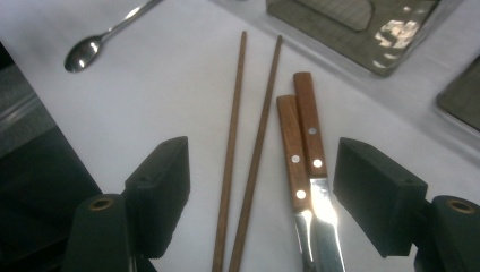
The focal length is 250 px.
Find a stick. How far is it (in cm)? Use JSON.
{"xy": [242, 228], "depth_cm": 17.3}
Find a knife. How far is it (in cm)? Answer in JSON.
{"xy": [314, 211], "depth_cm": 16.7}
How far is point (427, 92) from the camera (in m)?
0.209
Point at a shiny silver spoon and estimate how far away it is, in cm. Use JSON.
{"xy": [85, 50], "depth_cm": 27.1}
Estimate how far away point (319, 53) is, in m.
0.240
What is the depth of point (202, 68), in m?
0.247
